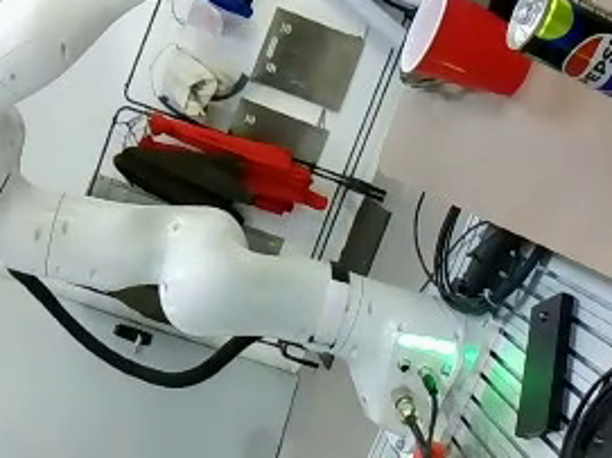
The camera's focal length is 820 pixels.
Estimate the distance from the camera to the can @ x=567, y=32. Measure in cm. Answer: 47.7 centimetres.
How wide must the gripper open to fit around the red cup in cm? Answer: 8.1 centimetres.
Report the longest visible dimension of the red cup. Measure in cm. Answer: 12.6 centimetres.
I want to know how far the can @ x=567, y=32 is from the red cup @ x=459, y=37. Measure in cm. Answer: 28.7 centimetres.
